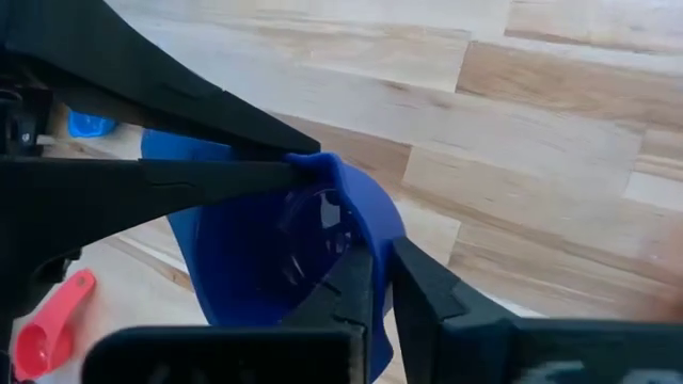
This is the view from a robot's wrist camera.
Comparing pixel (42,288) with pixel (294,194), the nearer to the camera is pixel (42,288).
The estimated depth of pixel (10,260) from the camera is six centimetres.
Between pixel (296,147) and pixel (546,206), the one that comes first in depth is pixel (296,147).
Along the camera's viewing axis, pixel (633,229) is twenty-one centimetres out.
